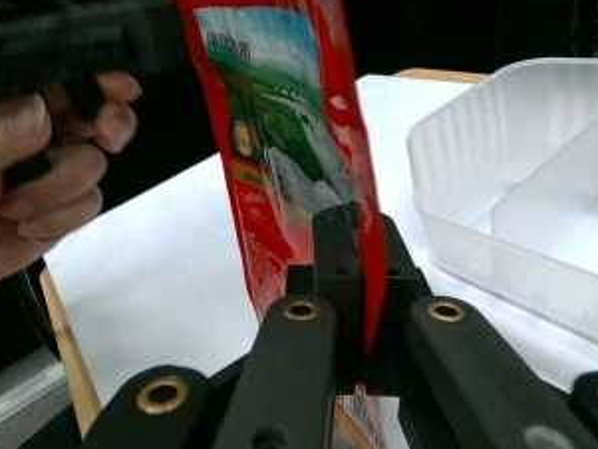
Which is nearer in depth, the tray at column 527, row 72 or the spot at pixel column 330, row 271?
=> spot at pixel column 330, row 271
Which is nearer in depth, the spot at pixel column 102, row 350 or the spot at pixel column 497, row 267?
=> spot at pixel column 497, row 267
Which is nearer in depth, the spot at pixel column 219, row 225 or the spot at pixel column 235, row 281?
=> spot at pixel column 235, row 281
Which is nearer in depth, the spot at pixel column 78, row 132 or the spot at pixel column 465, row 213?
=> spot at pixel column 78, row 132
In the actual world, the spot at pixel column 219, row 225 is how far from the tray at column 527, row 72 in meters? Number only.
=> 0.281
